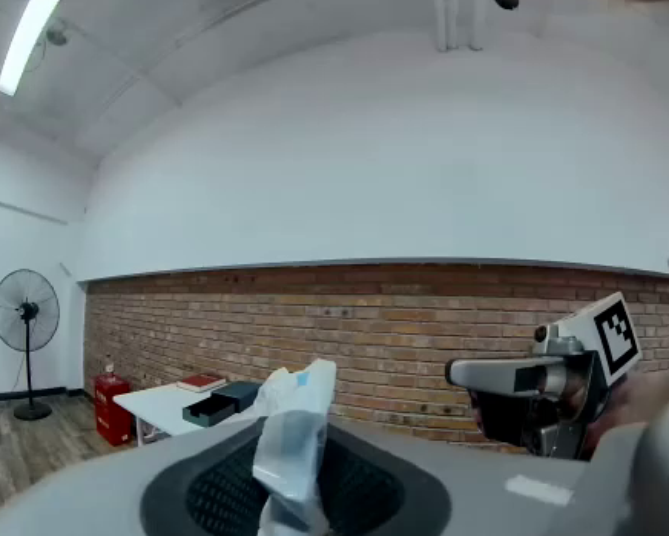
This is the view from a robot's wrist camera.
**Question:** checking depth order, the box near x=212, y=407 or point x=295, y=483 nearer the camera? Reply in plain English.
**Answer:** point x=295, y=483

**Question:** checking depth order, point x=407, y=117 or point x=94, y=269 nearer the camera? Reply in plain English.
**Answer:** point x=407, y=117

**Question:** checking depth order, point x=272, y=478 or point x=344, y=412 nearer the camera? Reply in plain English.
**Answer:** point x=272, y=478

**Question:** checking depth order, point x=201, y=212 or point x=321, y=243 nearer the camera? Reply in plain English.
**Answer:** point x=321, y=243

